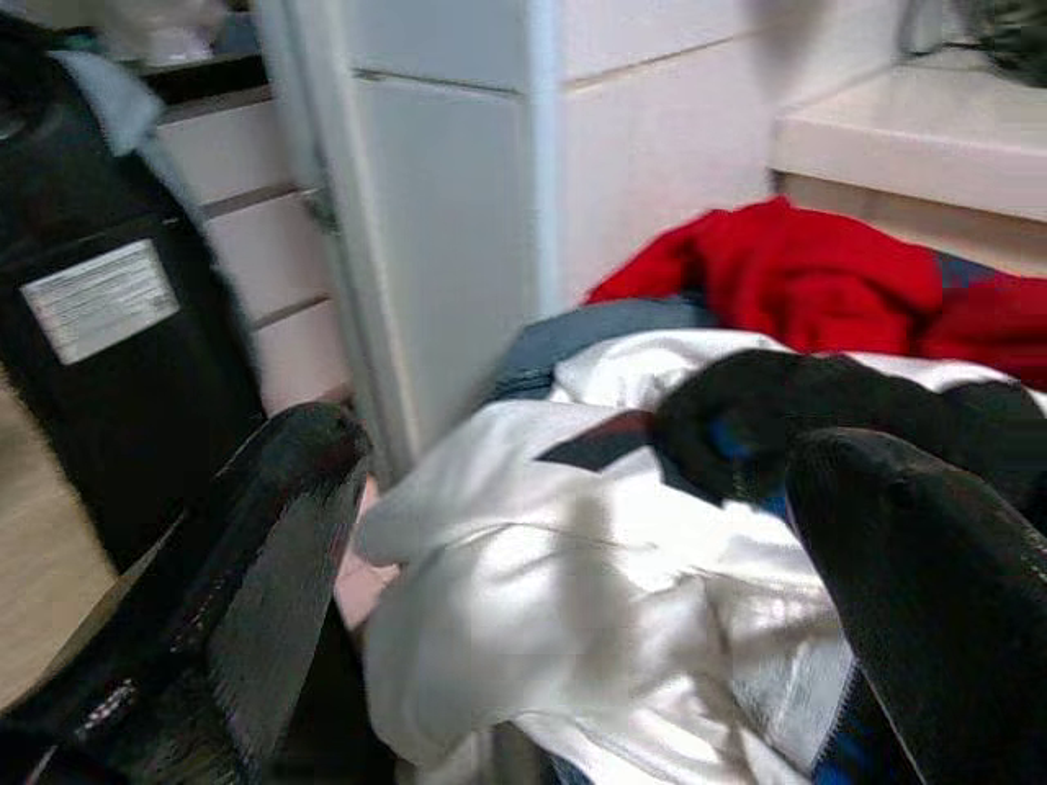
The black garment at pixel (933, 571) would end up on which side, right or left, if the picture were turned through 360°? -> right
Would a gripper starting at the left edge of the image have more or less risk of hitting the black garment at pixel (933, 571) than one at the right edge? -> less
